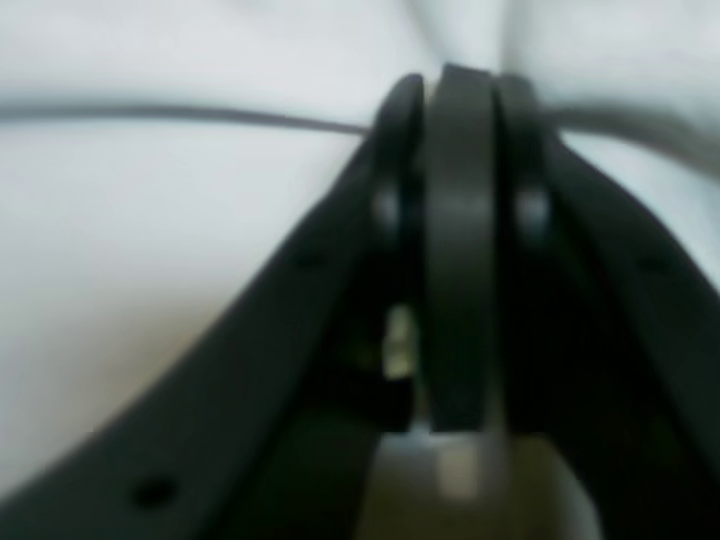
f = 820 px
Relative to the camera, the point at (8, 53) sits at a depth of 121 millimeters.
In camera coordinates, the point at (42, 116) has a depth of 124 millimeters.
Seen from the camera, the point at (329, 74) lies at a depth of 119 millimeters.
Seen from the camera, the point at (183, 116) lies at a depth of 122 millimeters.
